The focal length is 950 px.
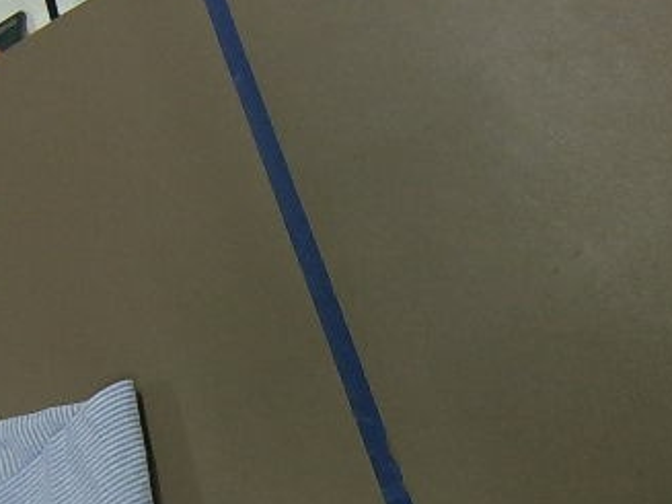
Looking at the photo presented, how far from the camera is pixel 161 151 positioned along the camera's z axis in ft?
1.469

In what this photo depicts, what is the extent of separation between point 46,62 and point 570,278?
285mm

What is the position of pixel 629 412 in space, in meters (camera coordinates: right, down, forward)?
(0.105, 0.057, 0.329)

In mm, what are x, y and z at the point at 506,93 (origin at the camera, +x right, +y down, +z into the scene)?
(69, -64, 388)

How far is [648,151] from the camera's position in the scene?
357 millimetres

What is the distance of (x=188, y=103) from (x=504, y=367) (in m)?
0.196

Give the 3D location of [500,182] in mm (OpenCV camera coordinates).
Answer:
(65, -28, 377)

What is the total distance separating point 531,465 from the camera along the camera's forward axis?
0.337 metres

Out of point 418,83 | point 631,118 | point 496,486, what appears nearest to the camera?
point 496,486

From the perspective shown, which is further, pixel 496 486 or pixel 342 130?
pixel 342 130

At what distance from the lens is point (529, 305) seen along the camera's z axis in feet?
1.170

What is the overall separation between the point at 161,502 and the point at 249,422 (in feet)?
0.165

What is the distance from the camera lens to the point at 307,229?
1.330ft

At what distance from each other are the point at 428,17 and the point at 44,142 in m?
0.194

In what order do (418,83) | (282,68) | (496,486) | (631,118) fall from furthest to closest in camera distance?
(282,68) > (418,83) > (631,118) > (496,486)

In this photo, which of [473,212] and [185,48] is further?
[185,48]

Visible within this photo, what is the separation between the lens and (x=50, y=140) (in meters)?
0.475

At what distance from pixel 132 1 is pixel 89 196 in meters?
0.099

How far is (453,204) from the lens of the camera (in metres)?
0.382

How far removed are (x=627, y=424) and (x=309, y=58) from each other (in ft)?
0.697

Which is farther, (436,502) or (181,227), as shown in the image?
(181,227)

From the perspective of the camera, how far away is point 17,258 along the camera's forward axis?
46.2cm

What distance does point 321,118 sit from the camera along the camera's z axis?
41.9 cm
